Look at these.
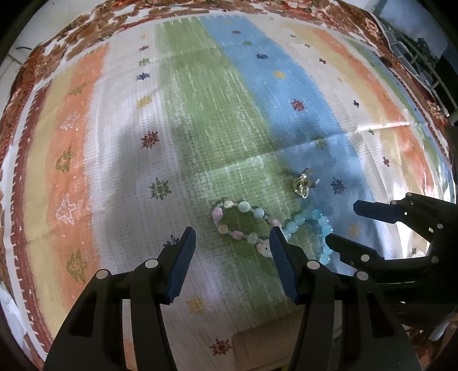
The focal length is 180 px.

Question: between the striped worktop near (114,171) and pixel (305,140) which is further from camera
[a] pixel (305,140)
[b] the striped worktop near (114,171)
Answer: a

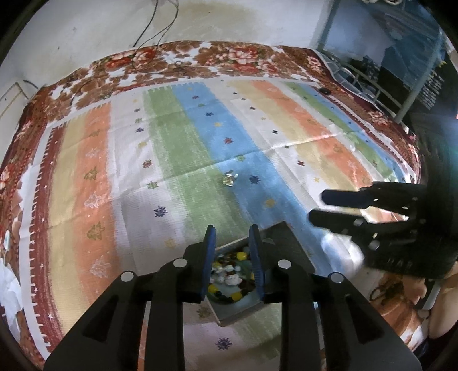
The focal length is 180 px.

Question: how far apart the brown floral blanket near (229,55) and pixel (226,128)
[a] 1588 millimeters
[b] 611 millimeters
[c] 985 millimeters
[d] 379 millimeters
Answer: b

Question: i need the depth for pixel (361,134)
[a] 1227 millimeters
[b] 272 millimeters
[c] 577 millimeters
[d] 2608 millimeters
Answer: c

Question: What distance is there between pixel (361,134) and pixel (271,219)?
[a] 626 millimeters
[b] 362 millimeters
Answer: a

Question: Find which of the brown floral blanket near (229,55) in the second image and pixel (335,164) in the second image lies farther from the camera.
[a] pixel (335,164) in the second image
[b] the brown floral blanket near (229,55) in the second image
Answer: b

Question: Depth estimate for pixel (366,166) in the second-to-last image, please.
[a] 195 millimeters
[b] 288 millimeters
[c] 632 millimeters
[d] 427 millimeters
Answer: a

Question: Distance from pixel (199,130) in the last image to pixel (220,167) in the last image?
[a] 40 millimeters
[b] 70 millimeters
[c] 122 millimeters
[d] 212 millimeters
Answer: c

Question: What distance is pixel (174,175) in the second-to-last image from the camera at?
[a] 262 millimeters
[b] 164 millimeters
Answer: b

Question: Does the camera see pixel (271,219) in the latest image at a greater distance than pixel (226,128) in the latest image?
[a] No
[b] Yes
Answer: a

